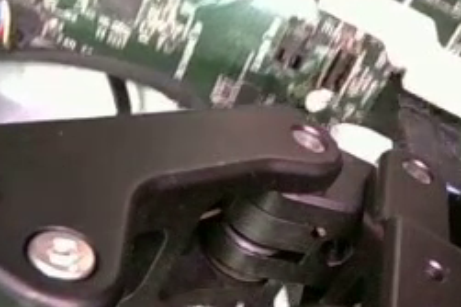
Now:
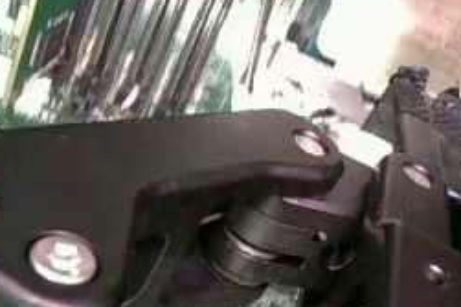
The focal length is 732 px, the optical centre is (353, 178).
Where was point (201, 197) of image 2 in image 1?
on the gripper
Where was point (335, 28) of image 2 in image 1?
out of view
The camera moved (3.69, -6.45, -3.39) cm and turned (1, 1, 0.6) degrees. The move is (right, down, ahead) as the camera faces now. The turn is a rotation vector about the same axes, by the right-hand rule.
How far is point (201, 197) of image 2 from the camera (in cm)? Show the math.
Same point in image 1: it moves with the camera, so can't triangulate
Depth ≈ 9.6 cm
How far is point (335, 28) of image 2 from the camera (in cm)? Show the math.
Same point in image 1: out of view, so can't triangulate
Depth ≈ 17.5 cm
